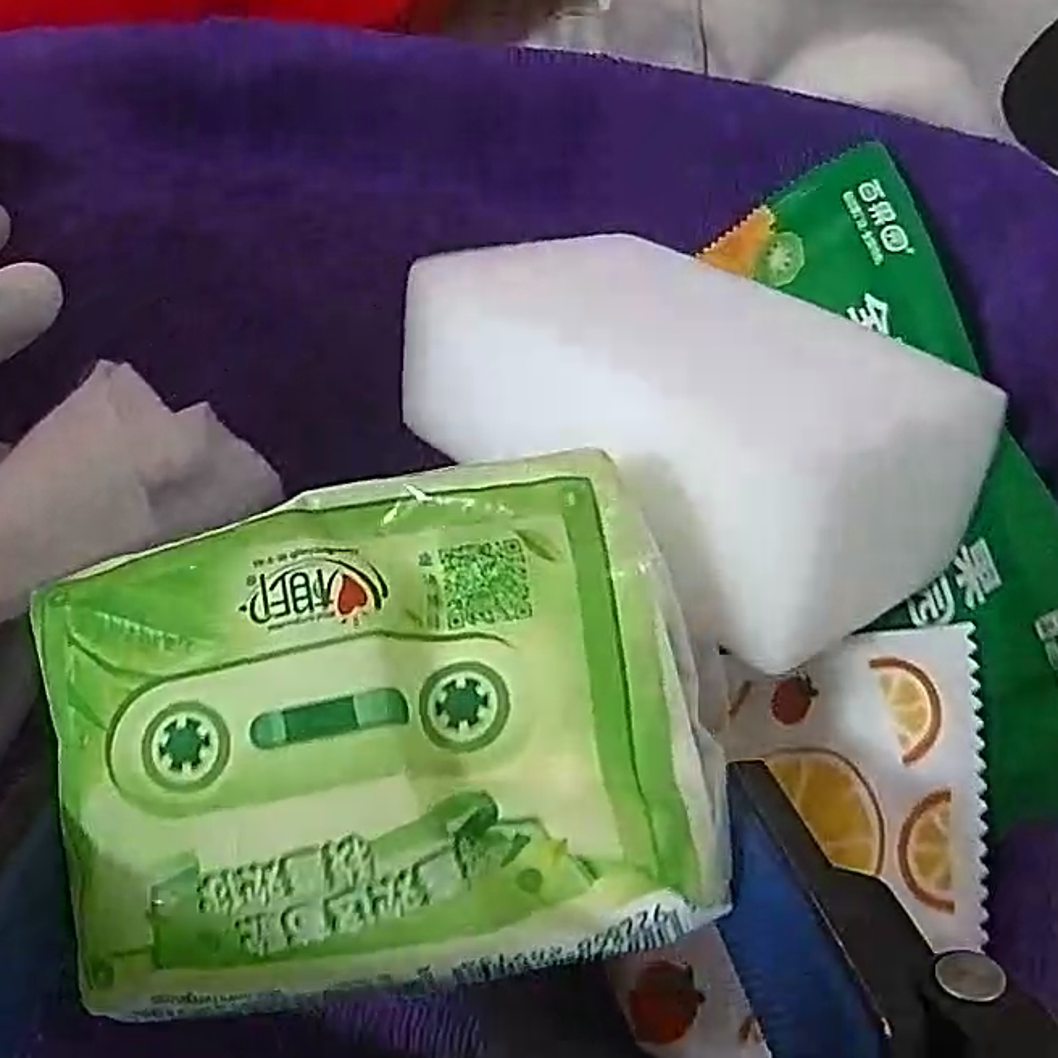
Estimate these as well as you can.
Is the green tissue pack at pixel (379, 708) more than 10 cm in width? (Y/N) N
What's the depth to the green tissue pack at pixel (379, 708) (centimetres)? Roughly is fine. Estimated at 10 cm.
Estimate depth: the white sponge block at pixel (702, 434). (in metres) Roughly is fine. Roughly 0.12 m from the viewpoint.
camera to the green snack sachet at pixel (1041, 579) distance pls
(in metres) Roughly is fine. Approximately 0.12 m.
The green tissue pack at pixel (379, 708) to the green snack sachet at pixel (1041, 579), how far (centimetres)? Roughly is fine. approx 9 cm
